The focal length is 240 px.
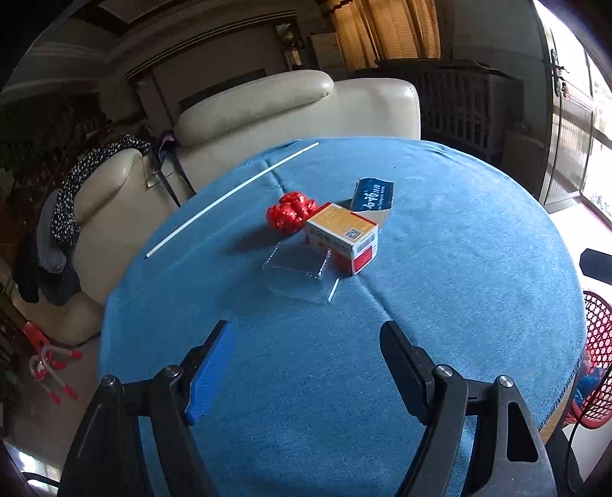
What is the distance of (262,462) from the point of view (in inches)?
5.66

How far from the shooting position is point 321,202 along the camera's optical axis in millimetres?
399

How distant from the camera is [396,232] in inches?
11.93

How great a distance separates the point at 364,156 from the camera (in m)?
0.506

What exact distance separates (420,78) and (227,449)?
2556 mm

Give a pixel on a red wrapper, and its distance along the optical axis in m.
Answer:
[290, 212], 0.326 m

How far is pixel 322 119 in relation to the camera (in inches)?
25.79

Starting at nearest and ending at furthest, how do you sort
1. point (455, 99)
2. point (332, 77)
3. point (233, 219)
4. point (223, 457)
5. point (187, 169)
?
point (223, 457)
point (233, 219)
point (187, 169)
point (455, 99)
point (332, 77)

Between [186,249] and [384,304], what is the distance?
1.179 feet

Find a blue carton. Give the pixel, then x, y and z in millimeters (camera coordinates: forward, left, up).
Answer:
(373,197), at (311, -95, 91)

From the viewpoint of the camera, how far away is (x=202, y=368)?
2.94 inches

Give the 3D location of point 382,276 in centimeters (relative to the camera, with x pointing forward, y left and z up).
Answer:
(25.7, -8.7, -1.6)

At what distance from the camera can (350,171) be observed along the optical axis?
464 mm

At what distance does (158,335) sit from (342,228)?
0.937 ft

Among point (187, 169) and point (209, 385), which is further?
point (187, 169)

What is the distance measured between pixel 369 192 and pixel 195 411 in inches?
12.82

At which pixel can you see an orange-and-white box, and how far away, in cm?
[342,237], 24.8 cm

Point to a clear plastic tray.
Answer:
(300, 268)

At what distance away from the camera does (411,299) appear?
226mm

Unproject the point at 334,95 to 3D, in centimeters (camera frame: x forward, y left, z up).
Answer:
(62.2, -9.6, 54.5)
